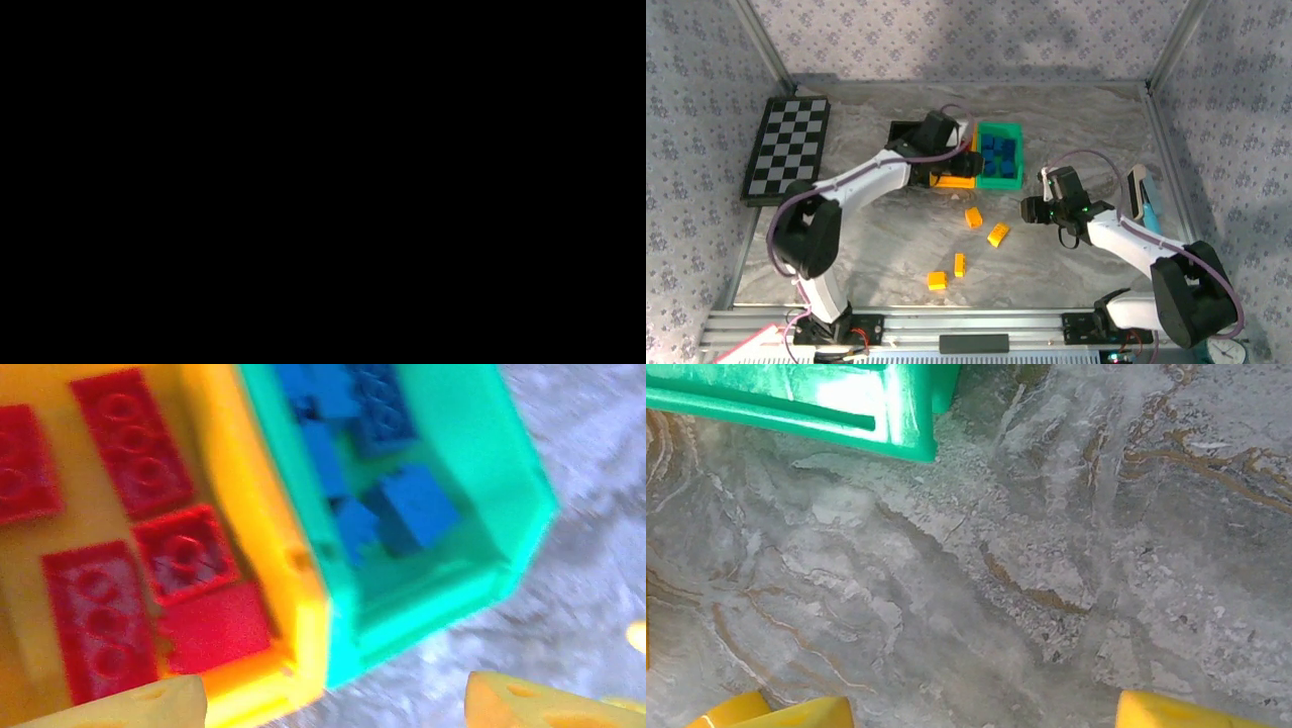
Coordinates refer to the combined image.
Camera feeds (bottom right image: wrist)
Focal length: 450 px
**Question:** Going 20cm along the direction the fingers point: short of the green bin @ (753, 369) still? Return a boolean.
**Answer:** false

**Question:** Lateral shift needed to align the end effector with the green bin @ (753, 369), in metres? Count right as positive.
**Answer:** -0.068

